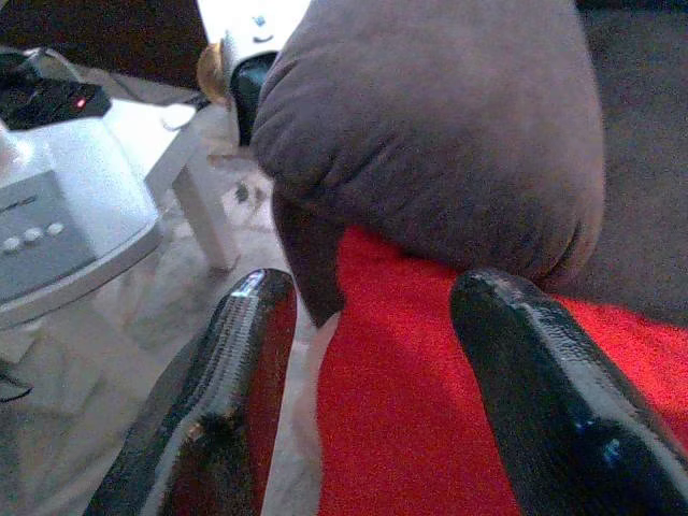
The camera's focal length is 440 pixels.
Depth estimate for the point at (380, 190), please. Approx. 265 millimetres
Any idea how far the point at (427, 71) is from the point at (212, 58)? Approx. 899 millimetres
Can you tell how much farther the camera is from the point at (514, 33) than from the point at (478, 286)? Approx. 206 millimetres
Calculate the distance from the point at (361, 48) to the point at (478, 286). Approx. 224 millimetres
